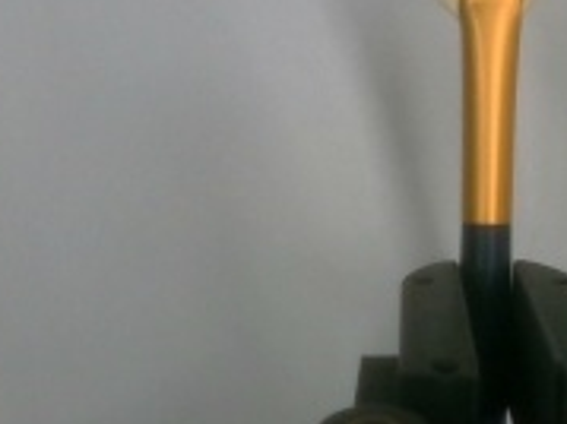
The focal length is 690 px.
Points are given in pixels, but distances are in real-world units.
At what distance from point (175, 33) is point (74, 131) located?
2.8 centimetres

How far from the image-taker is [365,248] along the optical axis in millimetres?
136

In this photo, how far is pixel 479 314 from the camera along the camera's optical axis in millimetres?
87

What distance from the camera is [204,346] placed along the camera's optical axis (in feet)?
0.456

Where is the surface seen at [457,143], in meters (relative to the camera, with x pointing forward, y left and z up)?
(0.135, -0.035, 0.014)

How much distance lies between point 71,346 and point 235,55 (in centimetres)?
6.6

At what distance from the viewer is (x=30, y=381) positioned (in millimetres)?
144

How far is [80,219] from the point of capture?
0.477ft

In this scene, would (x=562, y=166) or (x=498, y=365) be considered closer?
(x=498, y=365)

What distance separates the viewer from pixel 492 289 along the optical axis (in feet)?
0.283

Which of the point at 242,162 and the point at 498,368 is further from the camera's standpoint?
the point at 242,162

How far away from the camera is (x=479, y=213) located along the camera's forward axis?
83 millimetres

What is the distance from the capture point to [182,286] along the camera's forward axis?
0.141m

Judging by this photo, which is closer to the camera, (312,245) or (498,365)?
(498,365)

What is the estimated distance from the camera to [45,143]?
0.485 ft

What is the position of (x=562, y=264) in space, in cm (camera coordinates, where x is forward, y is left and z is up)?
(12.9, -5.5, -1.0)

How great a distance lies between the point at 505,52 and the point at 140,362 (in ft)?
0.308

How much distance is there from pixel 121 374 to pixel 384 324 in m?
0.052

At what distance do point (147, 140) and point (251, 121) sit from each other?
0.068 feet

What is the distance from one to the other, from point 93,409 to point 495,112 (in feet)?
0.328

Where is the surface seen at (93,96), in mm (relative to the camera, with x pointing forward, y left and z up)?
(147, 36, 22)
